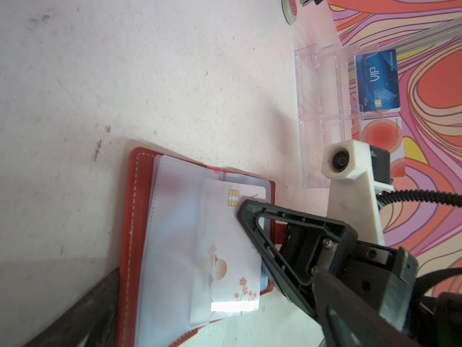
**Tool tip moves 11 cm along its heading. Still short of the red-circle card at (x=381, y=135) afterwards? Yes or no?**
yes

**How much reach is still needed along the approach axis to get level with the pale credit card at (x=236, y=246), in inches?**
1.6 in

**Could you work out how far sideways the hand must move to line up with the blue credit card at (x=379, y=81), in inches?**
right: 9.7 in

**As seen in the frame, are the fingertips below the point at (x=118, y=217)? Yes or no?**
yes

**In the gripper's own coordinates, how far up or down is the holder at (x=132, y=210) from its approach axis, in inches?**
up: 1.2 in

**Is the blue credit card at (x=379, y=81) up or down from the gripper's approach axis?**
up

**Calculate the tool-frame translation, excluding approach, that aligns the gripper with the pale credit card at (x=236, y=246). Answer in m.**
right: 0.015 m / down: 0.022 m

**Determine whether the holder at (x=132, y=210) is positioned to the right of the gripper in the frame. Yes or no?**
no

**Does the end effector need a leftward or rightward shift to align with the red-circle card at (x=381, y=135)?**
right

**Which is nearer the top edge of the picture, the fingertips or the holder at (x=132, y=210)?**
the holder at (x=132, y=210)

